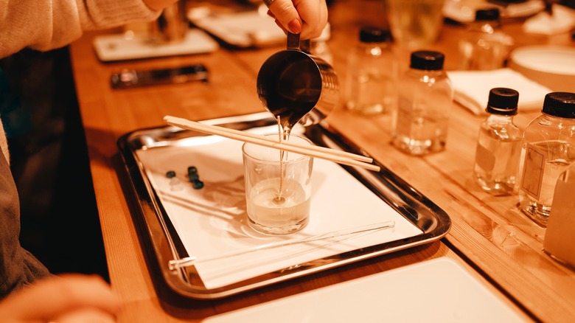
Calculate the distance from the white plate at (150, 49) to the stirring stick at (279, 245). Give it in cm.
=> 63 cm.
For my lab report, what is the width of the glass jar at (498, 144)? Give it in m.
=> 0.04 m.
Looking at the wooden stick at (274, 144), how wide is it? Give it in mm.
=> 6 mm.
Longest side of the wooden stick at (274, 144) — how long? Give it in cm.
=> 19 cm.
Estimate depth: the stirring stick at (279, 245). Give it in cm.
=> 66 cm.
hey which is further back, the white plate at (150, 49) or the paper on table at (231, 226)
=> The white plate.
